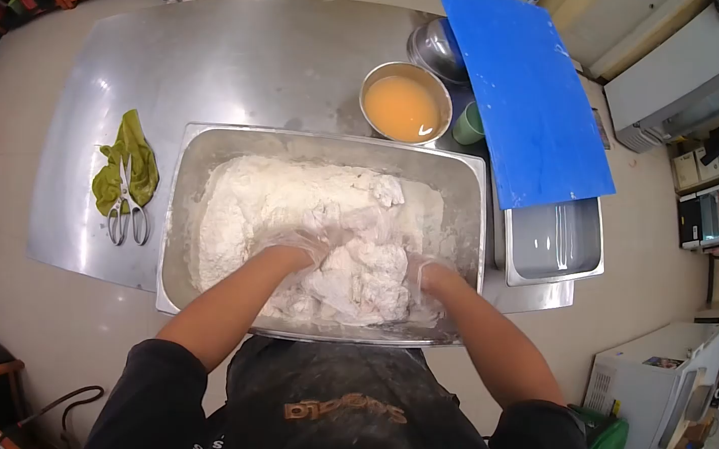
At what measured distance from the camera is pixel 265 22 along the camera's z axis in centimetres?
67.4

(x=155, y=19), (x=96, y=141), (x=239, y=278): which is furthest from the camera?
(x=155, y=19)

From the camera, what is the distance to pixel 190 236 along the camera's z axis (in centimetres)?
49.9

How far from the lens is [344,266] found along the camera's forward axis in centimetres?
50.8

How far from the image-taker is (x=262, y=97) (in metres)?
0.63

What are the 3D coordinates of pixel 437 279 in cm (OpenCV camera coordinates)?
(12.2, 8.6, 47.3)

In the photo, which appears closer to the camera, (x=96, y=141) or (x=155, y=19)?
(x=96, y=141)

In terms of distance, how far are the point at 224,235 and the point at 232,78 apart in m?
0.40

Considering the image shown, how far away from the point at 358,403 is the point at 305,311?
24.6 centimetres

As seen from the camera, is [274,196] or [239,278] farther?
[274,196]

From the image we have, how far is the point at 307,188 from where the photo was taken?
0.60m

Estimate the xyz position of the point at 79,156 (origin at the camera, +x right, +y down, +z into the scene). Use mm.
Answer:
(-677, -153, 512)

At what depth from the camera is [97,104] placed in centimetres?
53.3

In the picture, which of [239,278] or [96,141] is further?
[96,141]

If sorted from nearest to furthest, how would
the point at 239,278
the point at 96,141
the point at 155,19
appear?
the point at 239,278 → the point at 96,141 → the point at 155,19

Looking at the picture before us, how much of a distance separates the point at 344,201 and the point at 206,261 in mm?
275

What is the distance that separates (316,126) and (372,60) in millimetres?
244

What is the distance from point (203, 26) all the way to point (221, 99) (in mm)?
285

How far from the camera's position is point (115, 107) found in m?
0.55

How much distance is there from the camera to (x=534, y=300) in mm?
1176

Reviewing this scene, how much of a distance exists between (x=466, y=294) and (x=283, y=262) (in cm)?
27.3

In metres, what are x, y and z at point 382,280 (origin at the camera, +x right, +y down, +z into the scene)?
(0.038, 0.092, 0.503)

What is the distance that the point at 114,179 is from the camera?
1.675 feet
